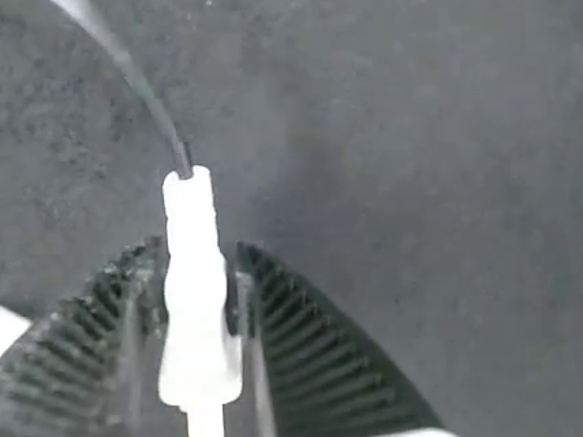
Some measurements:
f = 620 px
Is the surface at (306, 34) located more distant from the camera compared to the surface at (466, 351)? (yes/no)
No.

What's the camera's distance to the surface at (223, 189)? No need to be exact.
Around 15 cm.

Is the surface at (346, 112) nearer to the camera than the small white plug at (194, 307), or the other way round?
The small white plug at (194, 307).

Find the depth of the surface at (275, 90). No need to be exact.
Around 14 cm.

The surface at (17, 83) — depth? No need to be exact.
Around 13 cm.

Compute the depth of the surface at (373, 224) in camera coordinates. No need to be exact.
Around 16 cm.

